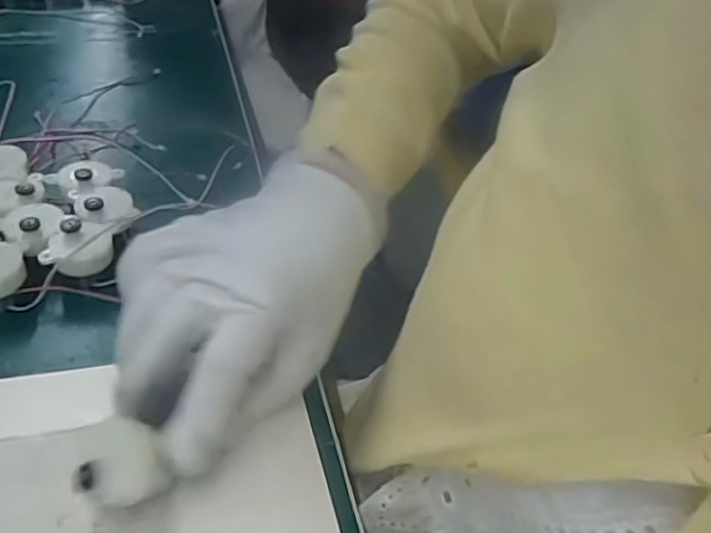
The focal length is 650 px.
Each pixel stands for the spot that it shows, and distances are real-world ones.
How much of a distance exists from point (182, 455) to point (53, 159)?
262mm

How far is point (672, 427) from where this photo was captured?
0.596 ft

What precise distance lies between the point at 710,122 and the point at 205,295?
0.603 feet

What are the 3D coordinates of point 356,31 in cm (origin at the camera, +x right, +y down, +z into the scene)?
(0.0, -14.4, 40.0)

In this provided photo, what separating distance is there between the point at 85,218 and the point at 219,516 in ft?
0.61

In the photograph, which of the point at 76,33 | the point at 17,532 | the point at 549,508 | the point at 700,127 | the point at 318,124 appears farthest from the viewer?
the point at 76,33

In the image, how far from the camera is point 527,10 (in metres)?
0.30

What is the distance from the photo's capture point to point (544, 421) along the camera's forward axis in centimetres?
20.7

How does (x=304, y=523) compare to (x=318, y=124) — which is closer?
(x=304, y=523)

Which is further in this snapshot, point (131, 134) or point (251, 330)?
point (131, 134)

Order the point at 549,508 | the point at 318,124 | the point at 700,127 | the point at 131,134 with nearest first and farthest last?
the point at 700,127
the point at 549,508
the point at 318,124
the point at 131,134

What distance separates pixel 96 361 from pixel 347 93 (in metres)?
0.19

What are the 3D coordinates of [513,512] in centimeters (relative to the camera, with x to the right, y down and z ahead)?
(5.3, 8.3, 22.5)

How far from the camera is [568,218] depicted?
207 millimetres

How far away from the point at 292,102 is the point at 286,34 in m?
0.09

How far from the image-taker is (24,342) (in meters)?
0.32

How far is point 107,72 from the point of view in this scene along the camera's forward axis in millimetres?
530

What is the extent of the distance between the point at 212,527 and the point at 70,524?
0.183 feet

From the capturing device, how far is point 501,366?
0.22 meters

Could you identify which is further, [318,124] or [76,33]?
[76,33]

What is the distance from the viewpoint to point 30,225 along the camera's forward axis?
0.33 metres

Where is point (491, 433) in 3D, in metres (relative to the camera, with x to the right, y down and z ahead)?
(0.045, 0.055, 0.221)

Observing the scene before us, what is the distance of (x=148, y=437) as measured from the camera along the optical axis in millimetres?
252
